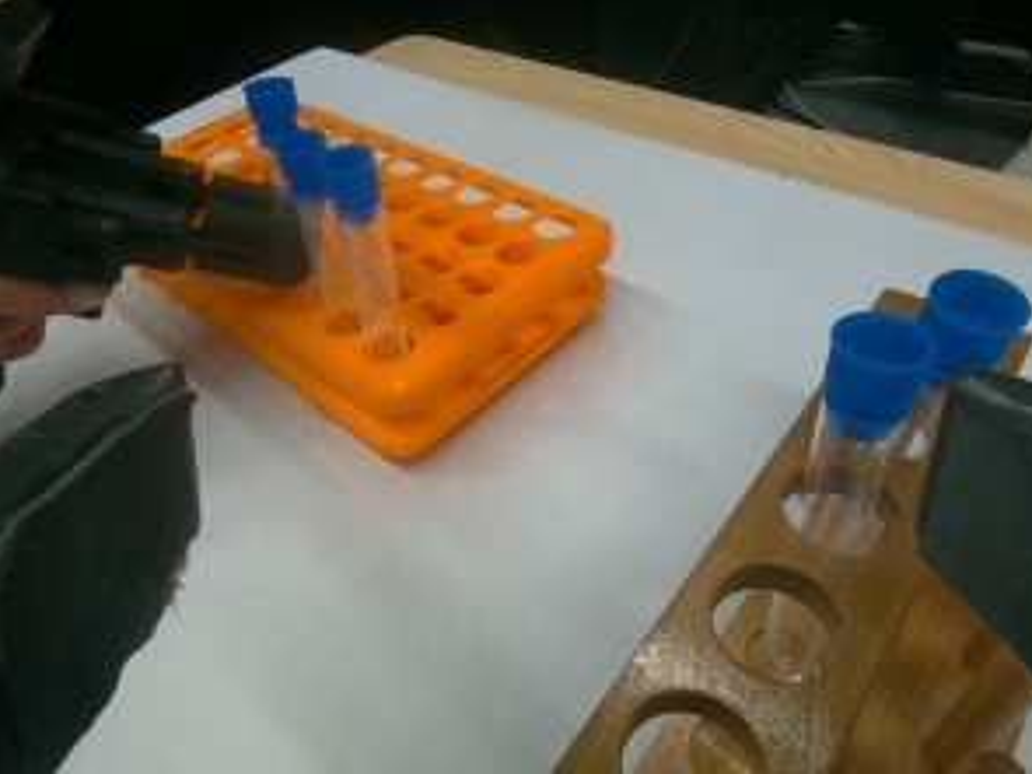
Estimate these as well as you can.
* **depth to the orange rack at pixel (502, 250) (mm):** 297
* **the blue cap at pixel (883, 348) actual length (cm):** 2.1
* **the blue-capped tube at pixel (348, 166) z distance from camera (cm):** 21.6
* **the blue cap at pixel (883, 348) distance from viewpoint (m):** 0.128
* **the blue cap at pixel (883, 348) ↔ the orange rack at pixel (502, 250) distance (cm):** 18.3
